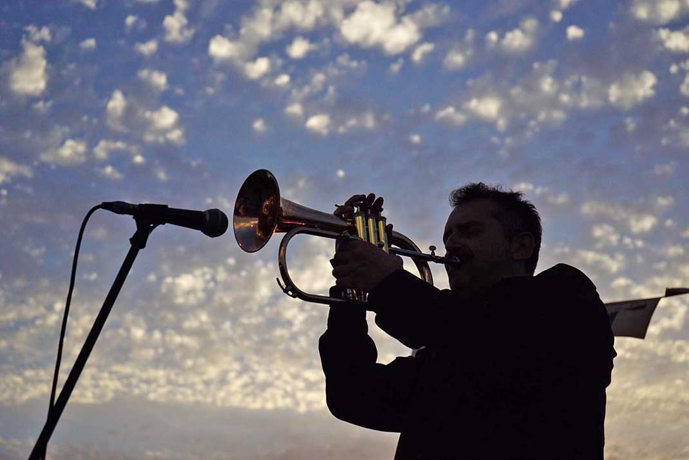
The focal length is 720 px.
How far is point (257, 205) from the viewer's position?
14.5 feet

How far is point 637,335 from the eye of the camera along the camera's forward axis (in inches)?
380

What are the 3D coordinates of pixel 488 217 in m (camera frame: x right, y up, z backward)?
(0.81, 0.07, -4.06)

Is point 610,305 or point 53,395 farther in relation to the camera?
point 610,305

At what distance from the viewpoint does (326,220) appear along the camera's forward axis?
4.18 metres

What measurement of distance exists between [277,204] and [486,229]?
1.20 meters

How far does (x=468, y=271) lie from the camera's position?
3.90 meters

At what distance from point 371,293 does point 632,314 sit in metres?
7.54

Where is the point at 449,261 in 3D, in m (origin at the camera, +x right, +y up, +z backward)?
(0.57, -0.17, -3.90)

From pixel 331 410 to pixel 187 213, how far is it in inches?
55.0

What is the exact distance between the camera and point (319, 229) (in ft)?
13.7

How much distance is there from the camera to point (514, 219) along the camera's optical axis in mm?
4102

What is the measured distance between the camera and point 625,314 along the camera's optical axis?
32.1ft

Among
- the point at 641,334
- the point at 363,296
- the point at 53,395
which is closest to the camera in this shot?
the point at 53,395

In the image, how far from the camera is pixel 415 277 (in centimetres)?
331

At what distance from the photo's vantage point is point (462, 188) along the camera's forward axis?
4.36 m

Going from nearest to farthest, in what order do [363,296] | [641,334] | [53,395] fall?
[53,395] → [363,296] → [641,334]

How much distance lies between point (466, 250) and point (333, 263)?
79 cm

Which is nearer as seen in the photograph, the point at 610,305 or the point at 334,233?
the point at 334,233

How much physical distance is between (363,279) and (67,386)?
1337 mm

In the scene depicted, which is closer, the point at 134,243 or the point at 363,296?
the point at 134,243

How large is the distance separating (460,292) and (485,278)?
0.53ft

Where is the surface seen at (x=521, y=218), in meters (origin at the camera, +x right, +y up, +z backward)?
(1.01, 0.06, -4.13)
